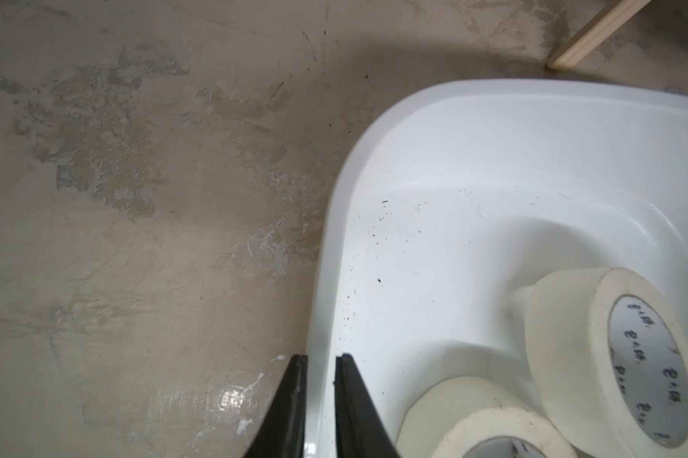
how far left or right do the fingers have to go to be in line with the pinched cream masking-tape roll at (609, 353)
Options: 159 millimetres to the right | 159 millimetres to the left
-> 159 millimetres to the right
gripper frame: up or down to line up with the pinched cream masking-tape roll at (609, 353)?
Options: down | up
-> down
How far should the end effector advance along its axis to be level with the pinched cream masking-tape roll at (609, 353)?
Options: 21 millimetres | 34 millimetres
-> 34 millimetres
